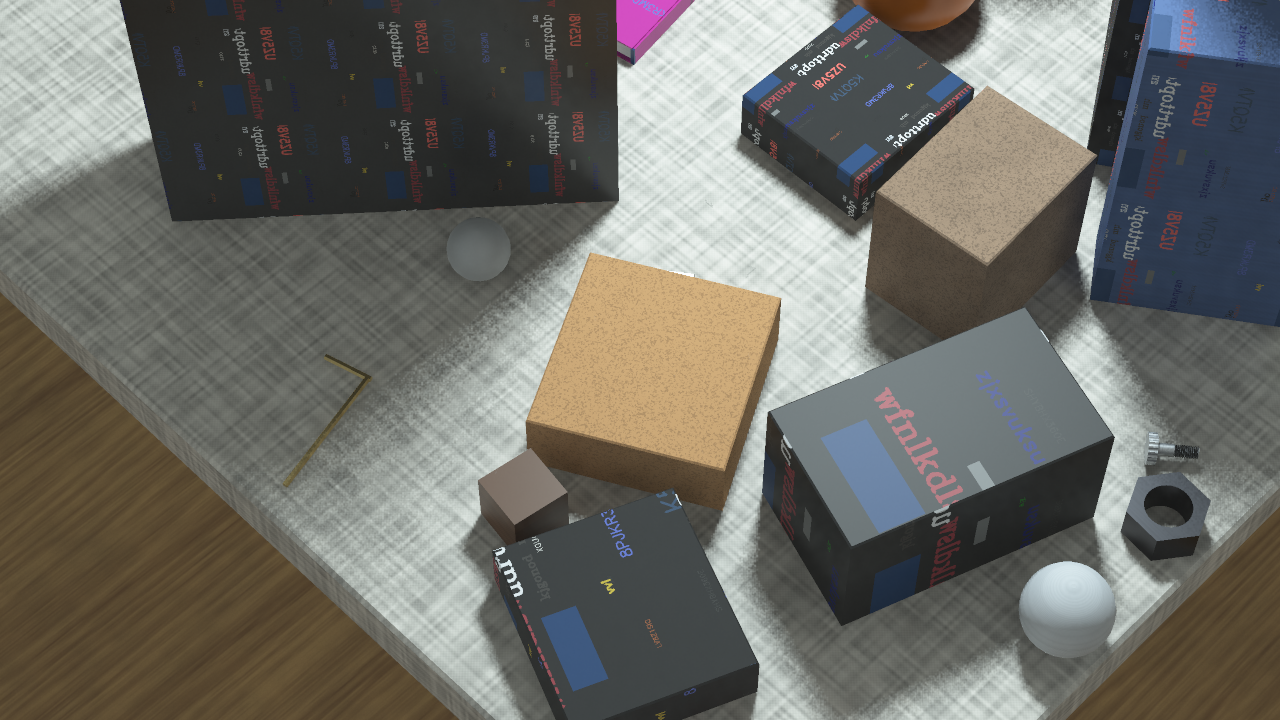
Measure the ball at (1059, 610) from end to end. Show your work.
Real span: about 3.9 cm
Opposite edges: (1019, 610), (1115, 610)
Span in pixels = 1115 - 1019 = 96 px
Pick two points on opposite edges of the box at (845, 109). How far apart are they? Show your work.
Real span: about 8.5 cm
Opposite edges: (790, 169), (909, 41)
Span in pixels = sqrt((909 - 790)^2 + (169 - 41)^2) = 175 px
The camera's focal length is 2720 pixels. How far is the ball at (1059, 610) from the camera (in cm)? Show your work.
Distance = focal length * real span / span in pixels = 2720 * 3.9 / 96 = 110.5 cm
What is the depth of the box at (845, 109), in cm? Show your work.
Distance = focal length * real span / span in pixels = 2720 * 8.5 / 175 = 132.1 cm
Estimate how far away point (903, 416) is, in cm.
112.5
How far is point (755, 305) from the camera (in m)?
1.196
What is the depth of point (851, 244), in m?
1.257
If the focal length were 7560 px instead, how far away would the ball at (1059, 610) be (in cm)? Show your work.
Distance = focal length * real span / span in pixels = 7560 * 3.9 / 96 = 307.1 cm
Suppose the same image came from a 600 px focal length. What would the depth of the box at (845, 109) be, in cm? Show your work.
Distance = focal length * real span / span in pixels = 600 * 8.5 / 175 = 29.1 cm
